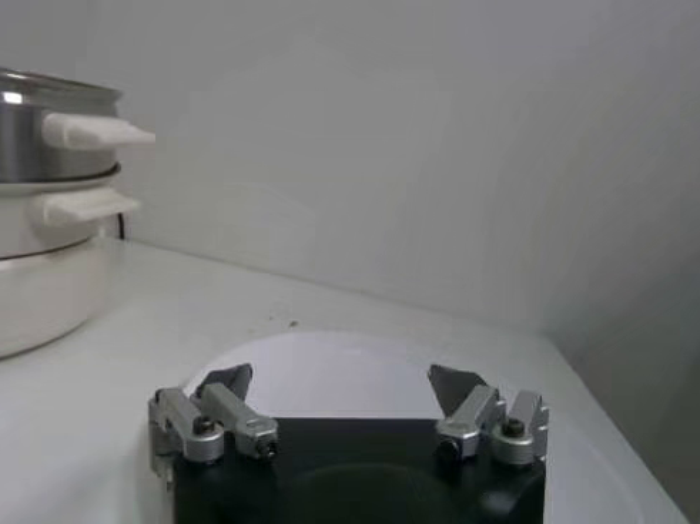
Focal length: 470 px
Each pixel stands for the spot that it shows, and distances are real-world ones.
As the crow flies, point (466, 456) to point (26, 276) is 34.7cm.
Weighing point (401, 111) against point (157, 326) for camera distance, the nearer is point (157, 326).
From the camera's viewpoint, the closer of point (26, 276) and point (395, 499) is point (395, 499).
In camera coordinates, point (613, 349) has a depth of 65.2cm.
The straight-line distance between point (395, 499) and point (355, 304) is 50.5cm.
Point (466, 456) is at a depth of 15.4cm.
